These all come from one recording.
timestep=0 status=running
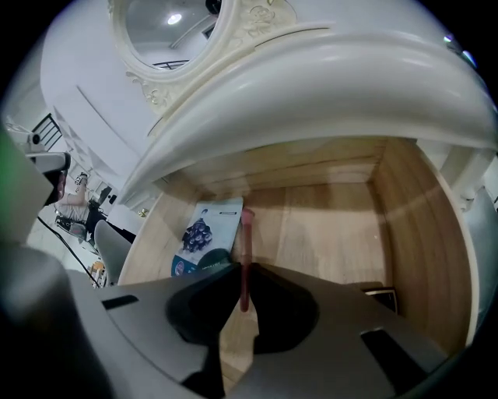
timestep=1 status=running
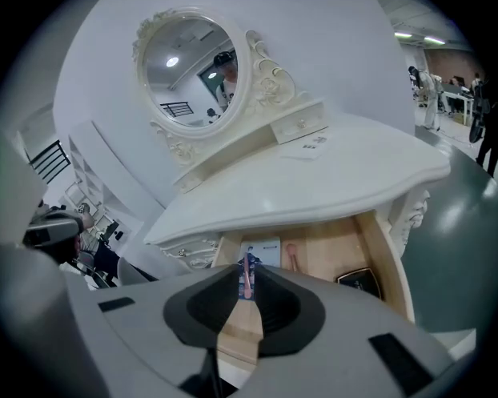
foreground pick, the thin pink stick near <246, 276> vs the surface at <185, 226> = The thin pink stick near <246, 276>.
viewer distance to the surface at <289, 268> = 22.0 centimetres.
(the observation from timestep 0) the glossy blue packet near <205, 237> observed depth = 17.5 centimetres.
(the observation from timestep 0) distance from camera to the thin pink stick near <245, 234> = 13.6 centimetres.
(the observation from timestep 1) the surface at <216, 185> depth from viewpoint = 40.8 centimetres.
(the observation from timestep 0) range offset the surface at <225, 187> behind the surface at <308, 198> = 6.9 centimetres.
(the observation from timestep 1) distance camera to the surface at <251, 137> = 46.6 centimetres.
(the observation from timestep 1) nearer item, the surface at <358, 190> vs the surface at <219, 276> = The surface at <219, 276>.
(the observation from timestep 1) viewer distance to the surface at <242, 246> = 32.1 centimetres.
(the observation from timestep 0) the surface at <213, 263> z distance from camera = 13.0 centimetres.
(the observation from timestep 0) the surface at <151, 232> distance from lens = 15.3 centimetres.
